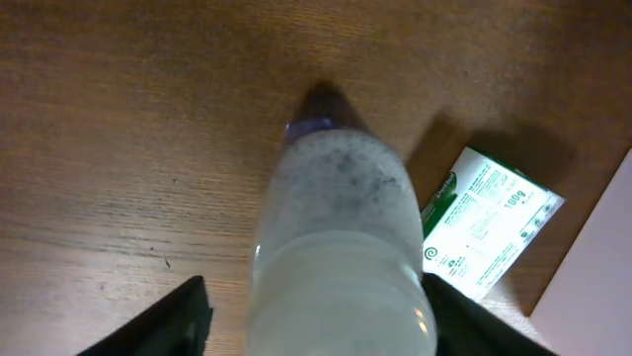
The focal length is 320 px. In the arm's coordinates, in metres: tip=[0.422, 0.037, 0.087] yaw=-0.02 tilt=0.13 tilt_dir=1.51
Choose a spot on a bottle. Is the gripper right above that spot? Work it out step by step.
Bottle: at (340, 246)
Where the gripper would land: (315, 183)
Gap right in the picture ≈ 0.006 m
Gap up in the picture ≈ 0.022 m, after correcting for the viewing angle (in raw pixels, the point is below the landing spot)
Picture right, in the arm's axes = (cos(yaw), sin(yaw)) = (cos(-0.02), sin(-0.02)) = (1.000, -0.020)
Picture up, in the arm's axes = (-sin(yaw), cos(yaw)) = (0.020, 1.000)
Move = gap right × picture right + gap up × picture up = 0.006 × (1.000, -0.020) + 0.022 × (0.020, 1.000) = (0.006, 0.022) m
Target = tip + move = (0.422, 0.037) + (0.006, 0.022) = (0.428, 0.059) m
Length of the move = √(0.006² + 0.022²) = 0.023 m
Lined up (within 0.02 m)? 0.023 ≥ 0.02, so no
